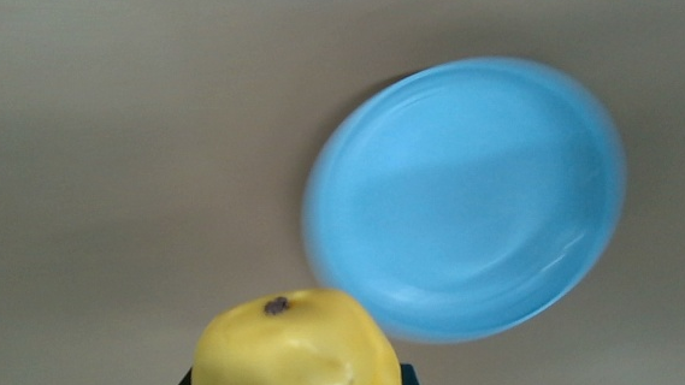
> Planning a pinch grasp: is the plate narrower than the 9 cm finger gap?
No
